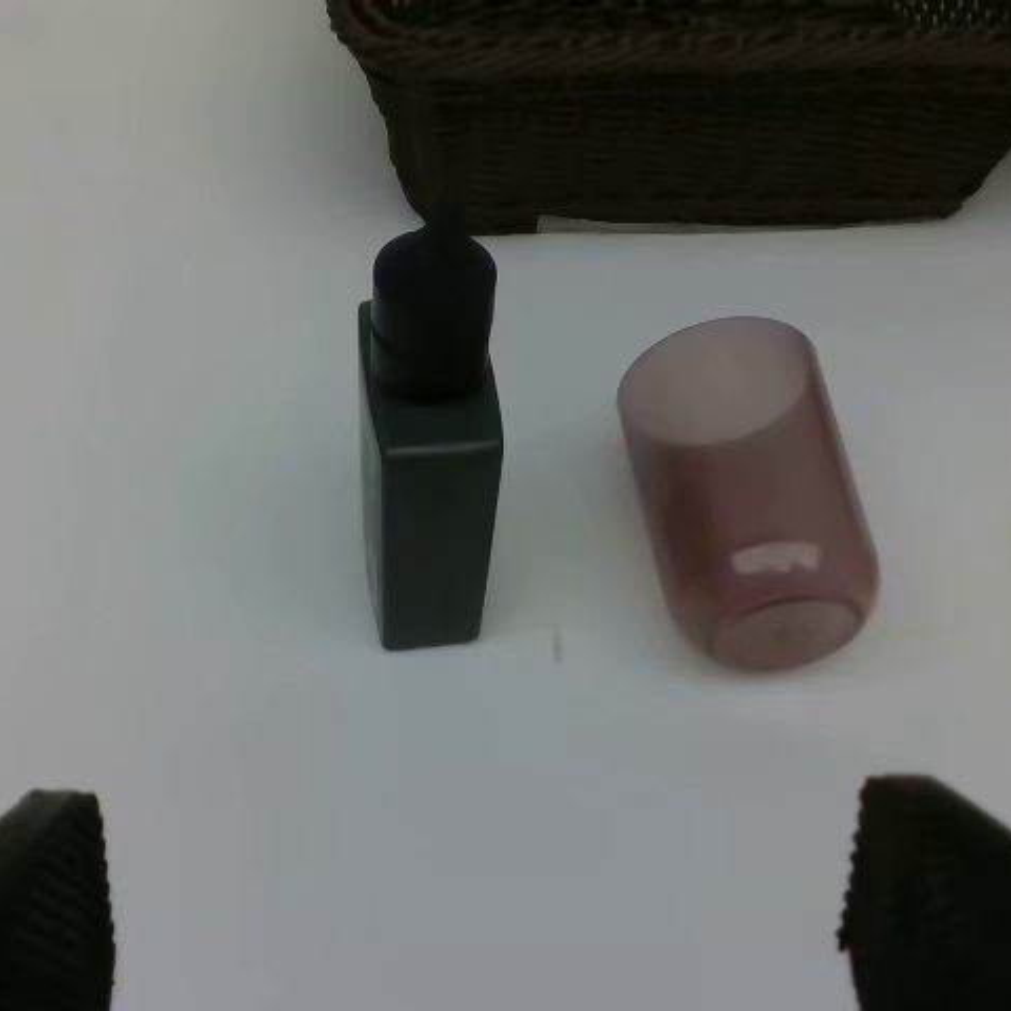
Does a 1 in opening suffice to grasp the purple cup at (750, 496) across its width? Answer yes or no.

No.

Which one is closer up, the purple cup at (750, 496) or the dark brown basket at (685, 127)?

Closer: the purple cup

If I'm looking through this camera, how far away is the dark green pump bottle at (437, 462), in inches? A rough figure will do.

It's roughly 13 in from the lens.

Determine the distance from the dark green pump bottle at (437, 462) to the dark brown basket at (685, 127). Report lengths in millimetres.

Just about 224 mm.

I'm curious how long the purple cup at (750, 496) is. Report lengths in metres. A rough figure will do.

My estimate is 0.11 m.

